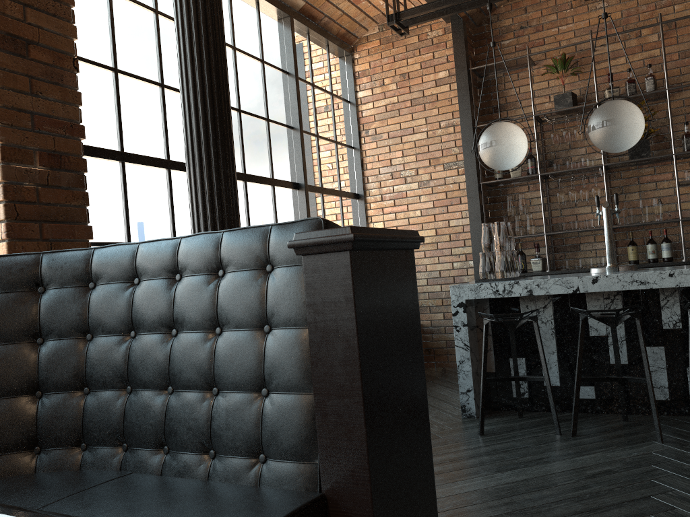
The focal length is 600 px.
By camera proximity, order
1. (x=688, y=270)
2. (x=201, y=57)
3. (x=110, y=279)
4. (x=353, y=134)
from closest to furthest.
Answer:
(x=110, y=279) → (x=201, y=57) → (x=688, y=270) → (x=353, y=134)

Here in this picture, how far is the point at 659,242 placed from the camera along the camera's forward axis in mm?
5550

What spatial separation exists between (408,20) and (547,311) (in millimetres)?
2451

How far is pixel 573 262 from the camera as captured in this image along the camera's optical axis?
5622 mm

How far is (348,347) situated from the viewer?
1.46m

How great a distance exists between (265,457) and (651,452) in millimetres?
2325

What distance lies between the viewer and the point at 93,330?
197cm

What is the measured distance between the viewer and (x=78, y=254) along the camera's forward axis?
6.71 ft

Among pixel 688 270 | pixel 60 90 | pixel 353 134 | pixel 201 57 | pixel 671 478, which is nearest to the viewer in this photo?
pixel 201 57

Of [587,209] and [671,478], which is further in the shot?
[587,209]

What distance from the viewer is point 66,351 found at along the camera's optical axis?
1.96 metres

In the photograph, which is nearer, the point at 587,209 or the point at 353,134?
the point at 587,209

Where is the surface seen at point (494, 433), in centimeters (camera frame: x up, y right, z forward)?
(-106, 90, 361)

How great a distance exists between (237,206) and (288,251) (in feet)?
2.81

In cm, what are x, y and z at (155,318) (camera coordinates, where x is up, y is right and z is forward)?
(-19, -60, 188)

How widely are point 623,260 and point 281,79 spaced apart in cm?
363

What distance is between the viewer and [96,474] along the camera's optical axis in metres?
1.80

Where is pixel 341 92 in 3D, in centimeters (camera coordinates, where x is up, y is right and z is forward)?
(178, -4, 640)

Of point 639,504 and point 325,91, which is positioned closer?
point 639,504

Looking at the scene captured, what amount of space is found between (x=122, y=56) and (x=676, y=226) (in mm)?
4867

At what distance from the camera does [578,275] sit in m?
3.87

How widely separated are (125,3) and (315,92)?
7.78 feet

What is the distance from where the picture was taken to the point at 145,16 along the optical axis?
3.94 meters
